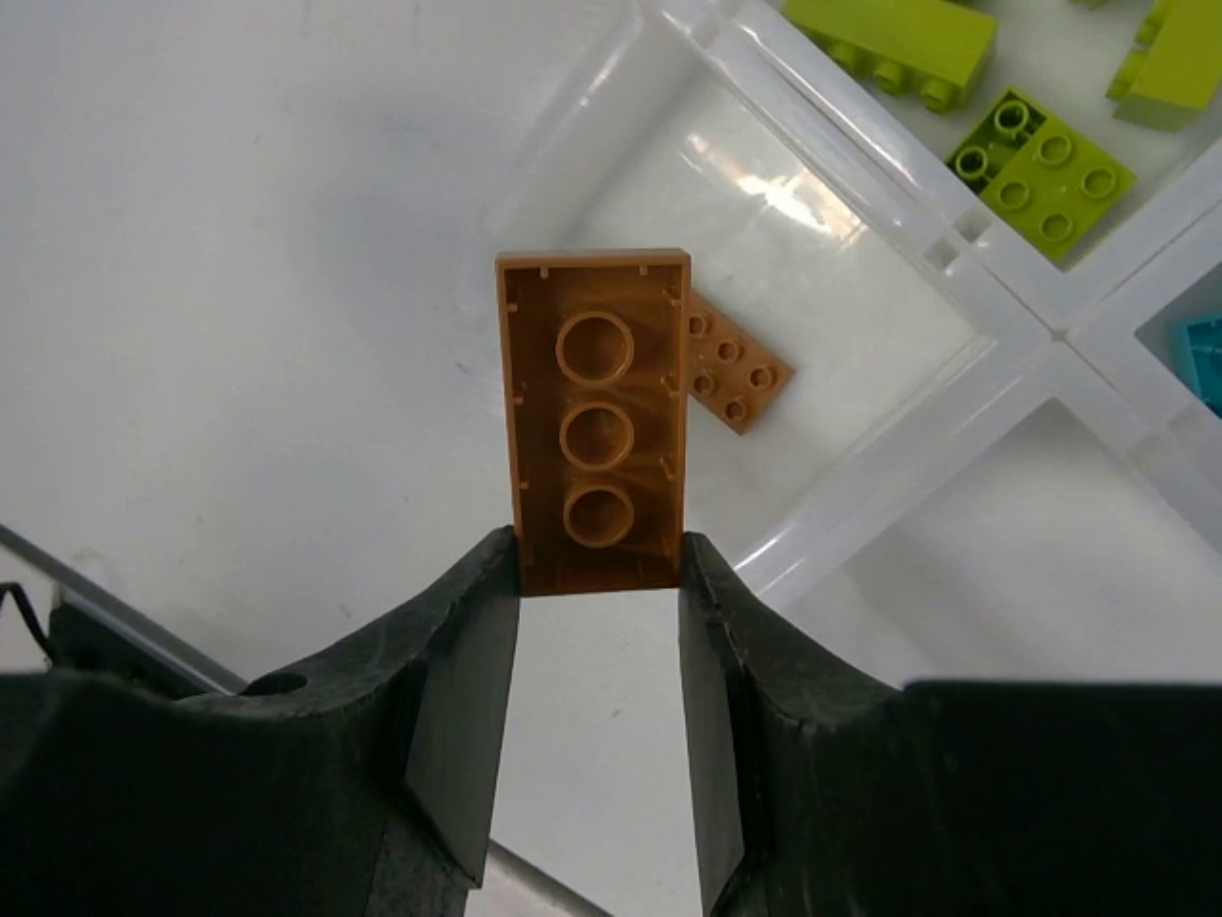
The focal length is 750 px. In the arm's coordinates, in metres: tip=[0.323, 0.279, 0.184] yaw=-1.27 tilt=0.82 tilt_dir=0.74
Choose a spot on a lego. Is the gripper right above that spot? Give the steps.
Lego: pixel (592, 319)
Where the gripper would land: (598, 547)
Error right in the picture: about 0.008 m
Error up in the picture: about 0.044 m
Picture right, in the arm's axes = (cos(yaw), sin(yaw)) = (cos(-1.27), sin(-1.27)) = (0.296, -0.955)
Picture up, in the arm's axes = (-sin(yaw), cos(yaw)) = (0.955, 0.296)
Move = error right * picture right + error up * picture up = 0.008 * (0.296, -0.955) + 0.044 * (0.955, 0.296) = (0.044, 0.005) m
Target = tip + move = (0.323, 0.279) + (0.044, 0.005) = (0.367, 0.284) m
Distance to move = sqrt(0.044^2 + 0.005^2) = 0.044 m
Lined up (within 0.02 m)? 0.044 >= 0.02, so no
